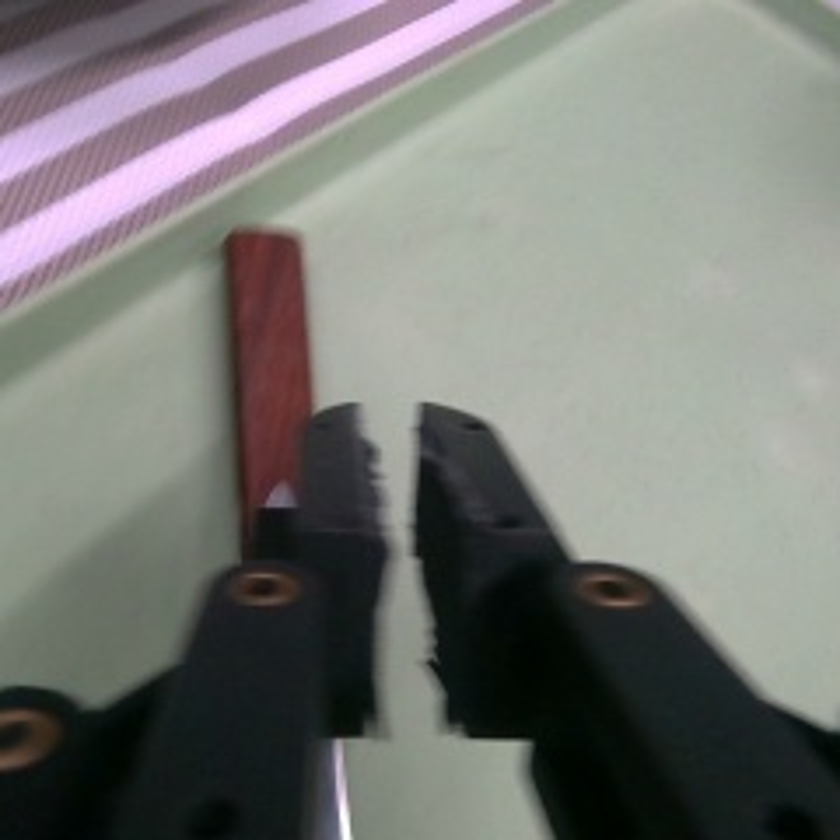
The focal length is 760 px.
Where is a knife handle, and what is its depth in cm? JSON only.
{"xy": [267, 351], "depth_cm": 14.8}
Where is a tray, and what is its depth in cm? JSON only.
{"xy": [719, 264], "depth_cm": 20.1}
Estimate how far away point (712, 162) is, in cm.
22.1
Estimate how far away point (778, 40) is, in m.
0.27
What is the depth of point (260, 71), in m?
0.20
